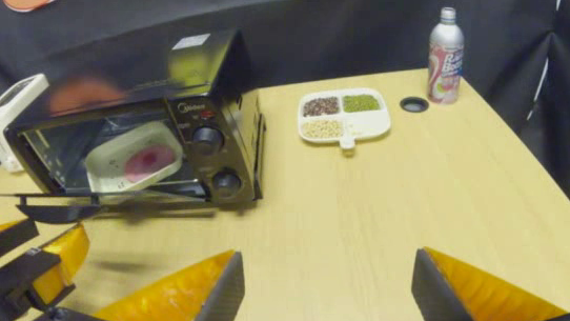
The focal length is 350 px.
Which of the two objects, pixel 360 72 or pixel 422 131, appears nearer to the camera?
pixel 422 131

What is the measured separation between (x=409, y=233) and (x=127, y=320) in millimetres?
352

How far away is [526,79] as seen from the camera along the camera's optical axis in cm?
78.6

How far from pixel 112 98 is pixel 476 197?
48.9cm

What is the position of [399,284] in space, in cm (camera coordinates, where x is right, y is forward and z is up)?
(11.8, 32.6, -15.5)

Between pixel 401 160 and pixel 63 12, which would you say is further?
pixel 63 12

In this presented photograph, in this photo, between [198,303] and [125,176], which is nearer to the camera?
[198,303]

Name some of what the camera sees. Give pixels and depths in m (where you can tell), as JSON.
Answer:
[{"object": "oven", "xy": [214, 88], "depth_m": 0.344}, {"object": "drink can", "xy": [446, 54], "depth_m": 0.519}, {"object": "small dark cap", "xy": [413, 103], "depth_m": 0.593}, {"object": "plate", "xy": [125, 156]}]

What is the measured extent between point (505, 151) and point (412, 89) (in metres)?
0.258

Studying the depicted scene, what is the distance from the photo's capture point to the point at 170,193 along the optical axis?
443 millimetres

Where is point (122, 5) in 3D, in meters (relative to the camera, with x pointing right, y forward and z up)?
(-0.411, 0.671, 0.408)

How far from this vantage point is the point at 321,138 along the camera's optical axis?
0.537 metres

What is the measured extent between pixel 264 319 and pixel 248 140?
0.817 ft

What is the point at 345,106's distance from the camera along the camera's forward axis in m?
0.599

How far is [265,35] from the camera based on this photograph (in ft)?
2.420

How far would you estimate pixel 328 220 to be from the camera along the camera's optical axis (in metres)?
0.420

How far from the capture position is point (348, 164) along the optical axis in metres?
0.496

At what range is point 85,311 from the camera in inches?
13.47
